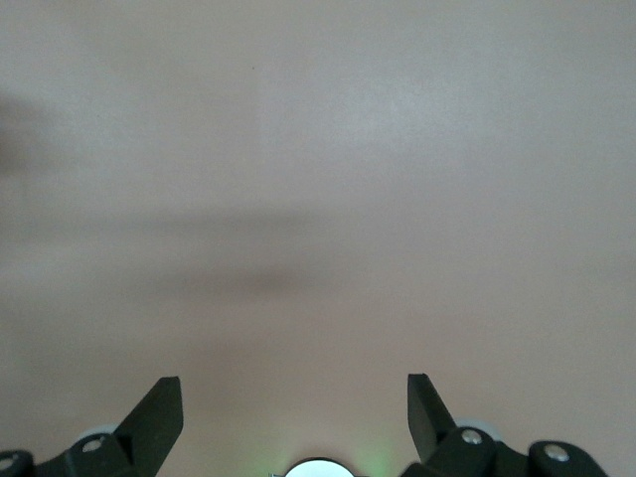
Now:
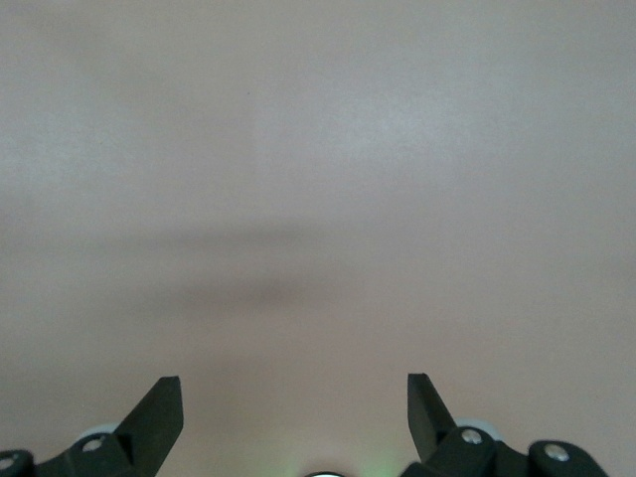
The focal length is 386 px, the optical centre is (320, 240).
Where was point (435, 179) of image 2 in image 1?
[444, 165]
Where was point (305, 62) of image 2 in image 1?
[313, 37]
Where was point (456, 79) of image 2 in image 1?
[470, 61]
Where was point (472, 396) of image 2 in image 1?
[471, 387]
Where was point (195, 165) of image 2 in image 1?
[195, 142]
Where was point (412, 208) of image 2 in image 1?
[419, 194]
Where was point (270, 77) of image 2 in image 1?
[276, 51]
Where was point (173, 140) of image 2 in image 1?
[173, 115]
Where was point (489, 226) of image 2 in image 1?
[497, 215]
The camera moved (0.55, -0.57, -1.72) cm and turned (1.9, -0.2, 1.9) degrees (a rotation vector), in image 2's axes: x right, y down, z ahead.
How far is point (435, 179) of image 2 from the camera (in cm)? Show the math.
In image 1: (444, 165)
Lens distortion: small
Corrected for the turn = (444, 165) rotated by (-1.9, 0.2, -1.9) degrees = (442, 174)
Parallax in x = 442 - 435 = 7 px, too small to triangulate
Estimated depth ≈ 60.7 cm
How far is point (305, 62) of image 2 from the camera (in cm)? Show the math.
In image 1: (313, 37)
Lens distortion: small
Corrected for the turn = (313, 37) rotated by (-1.9, 0.2, -1.9) degrees = (308, 53)
Parallax in y = 53 - 62 = -9 px, too small to triangulate
Estimated depth ≈ 57.9 cm
